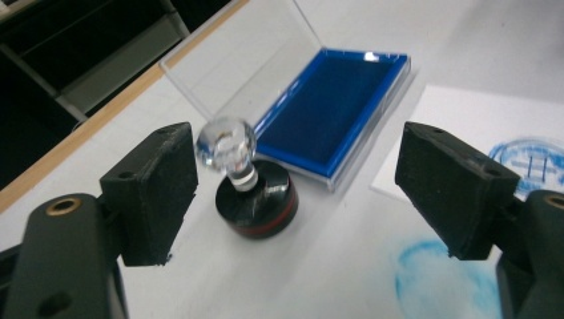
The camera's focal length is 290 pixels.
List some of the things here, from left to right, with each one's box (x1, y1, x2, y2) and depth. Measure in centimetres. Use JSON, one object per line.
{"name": "blue ink pad", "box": [255, 49, 410, 185], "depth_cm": 22.2}
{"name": "white paper sheet", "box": [371, 85, 564, 201], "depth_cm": 17.8}

